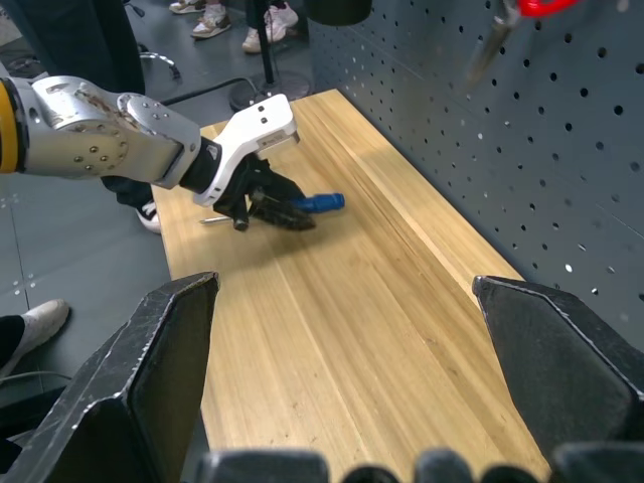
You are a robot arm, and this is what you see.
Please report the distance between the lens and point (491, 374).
about 29.5 centimetres

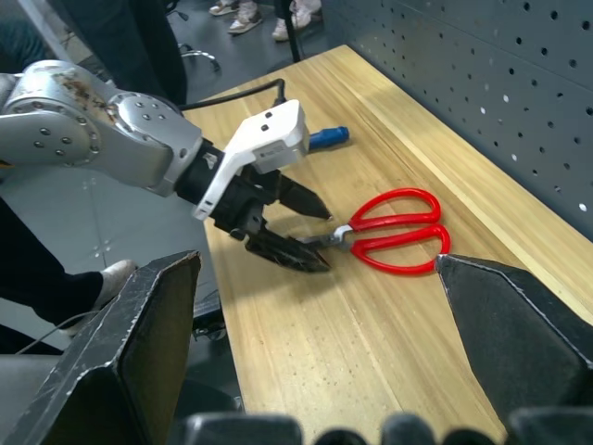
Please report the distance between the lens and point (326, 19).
about 65.3 centimetres

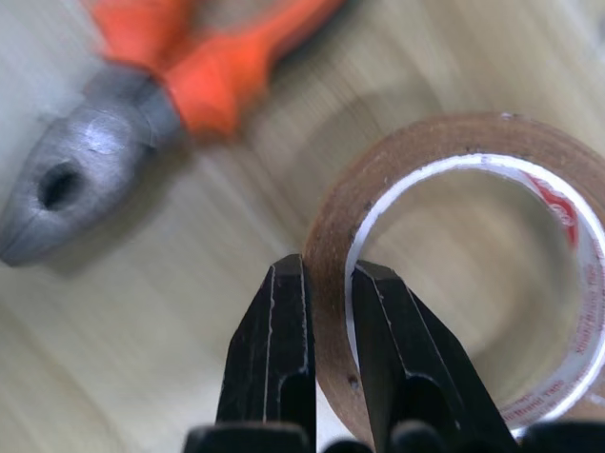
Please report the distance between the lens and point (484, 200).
about 12.5 centimetres

